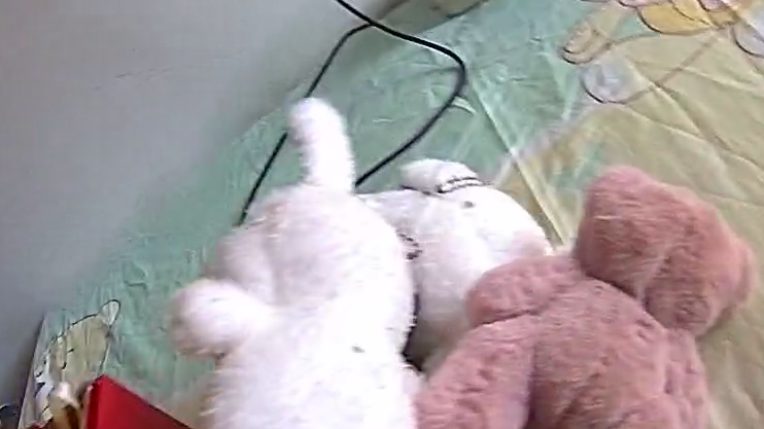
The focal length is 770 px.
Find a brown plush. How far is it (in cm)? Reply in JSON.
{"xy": [574, 365], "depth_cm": 24.9}
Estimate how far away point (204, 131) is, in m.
0.67
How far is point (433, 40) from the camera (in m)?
0.56
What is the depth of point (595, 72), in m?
0.43
